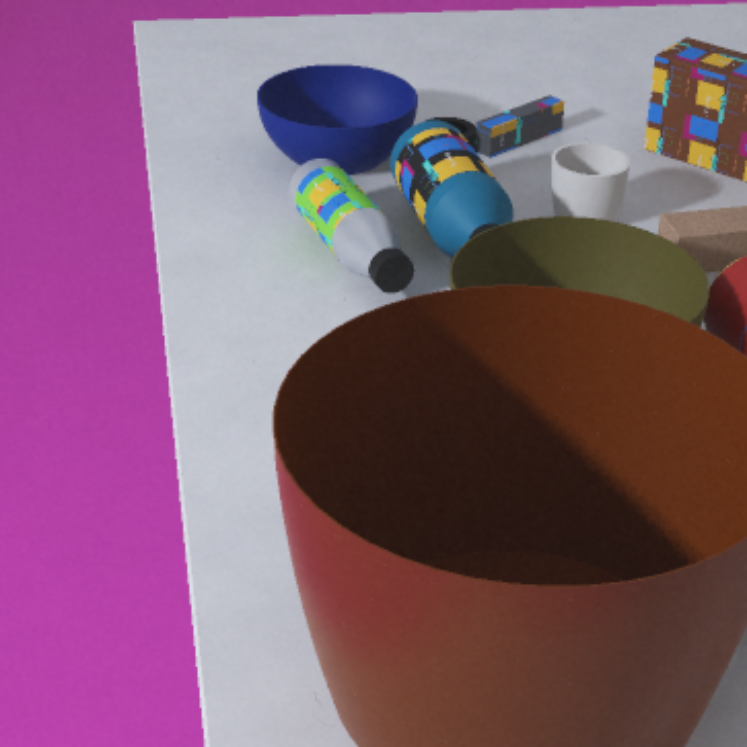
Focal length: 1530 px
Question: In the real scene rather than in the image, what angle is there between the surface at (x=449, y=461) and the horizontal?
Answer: Approx. 80°

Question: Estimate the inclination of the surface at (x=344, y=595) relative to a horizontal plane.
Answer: Approx. 85°

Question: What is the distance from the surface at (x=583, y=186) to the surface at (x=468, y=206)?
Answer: Approx. 110mm

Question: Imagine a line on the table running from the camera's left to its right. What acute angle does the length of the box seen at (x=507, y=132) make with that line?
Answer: Approx. 42°

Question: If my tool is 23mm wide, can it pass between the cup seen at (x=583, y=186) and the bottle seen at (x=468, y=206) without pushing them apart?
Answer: Yes

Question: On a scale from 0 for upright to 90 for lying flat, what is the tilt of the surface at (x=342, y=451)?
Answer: Approx. 8°

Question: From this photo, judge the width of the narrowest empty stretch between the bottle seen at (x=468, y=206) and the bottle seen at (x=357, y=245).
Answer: Approx. 25mm

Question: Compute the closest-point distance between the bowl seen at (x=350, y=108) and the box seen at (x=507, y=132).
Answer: Approx. 54mm

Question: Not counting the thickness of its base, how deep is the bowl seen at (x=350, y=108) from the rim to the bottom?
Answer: Approx. 48mm

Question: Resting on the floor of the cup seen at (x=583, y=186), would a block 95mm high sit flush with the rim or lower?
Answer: No

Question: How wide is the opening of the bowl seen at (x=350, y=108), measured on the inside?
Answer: Approx. 128mm

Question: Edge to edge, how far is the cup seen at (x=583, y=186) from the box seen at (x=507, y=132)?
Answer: Approx. 99mm

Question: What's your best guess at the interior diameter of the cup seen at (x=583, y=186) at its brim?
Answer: Approx. 56mm

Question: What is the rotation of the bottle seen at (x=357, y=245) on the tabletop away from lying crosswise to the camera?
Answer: Approx. 67°

